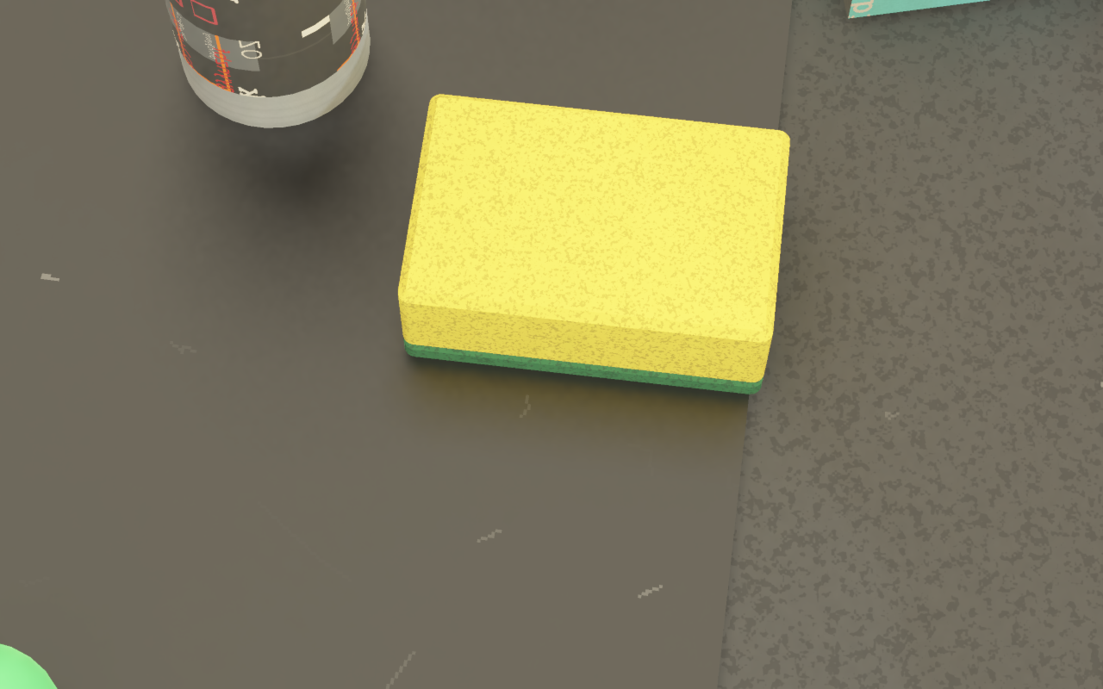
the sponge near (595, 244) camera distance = 53.1 centimetres.
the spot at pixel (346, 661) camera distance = 52.2 centimetres.
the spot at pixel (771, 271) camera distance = 52.9 centimetres.
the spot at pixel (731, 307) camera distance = 52.5 centimetres.
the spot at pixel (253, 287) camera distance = 56.2 centimetres.
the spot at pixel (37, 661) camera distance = 52.2 centimetres.
